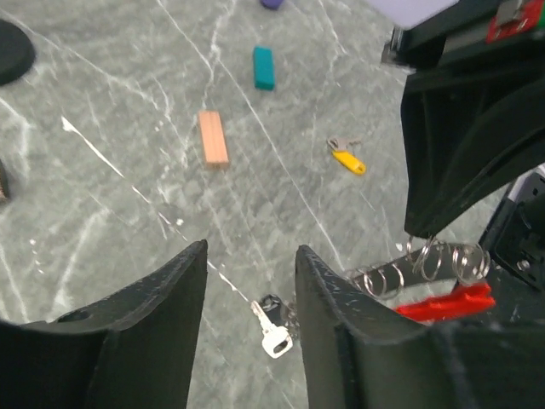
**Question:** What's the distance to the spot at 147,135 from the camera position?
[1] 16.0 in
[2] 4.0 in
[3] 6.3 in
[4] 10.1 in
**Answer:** [1]

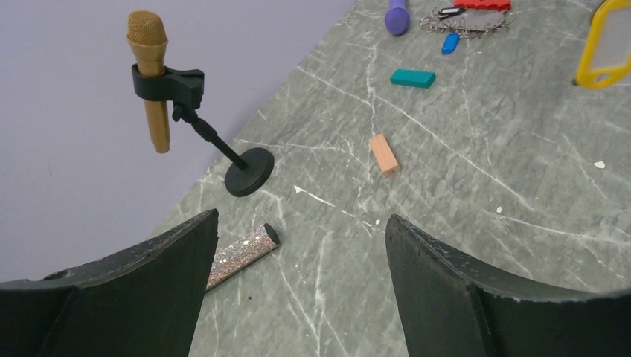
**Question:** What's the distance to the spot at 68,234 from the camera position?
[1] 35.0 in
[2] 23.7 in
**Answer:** [2]

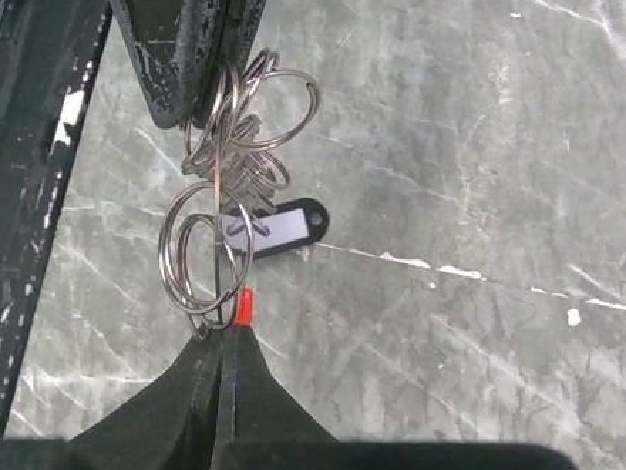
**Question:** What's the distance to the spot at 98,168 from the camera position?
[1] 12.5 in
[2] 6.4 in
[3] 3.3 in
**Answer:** [1]

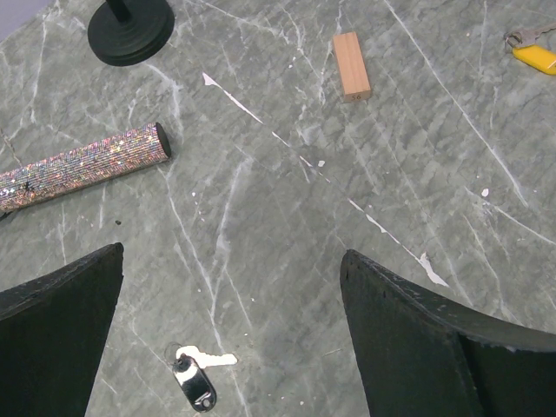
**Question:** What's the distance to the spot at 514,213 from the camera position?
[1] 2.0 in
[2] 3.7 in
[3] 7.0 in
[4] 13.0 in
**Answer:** [4]

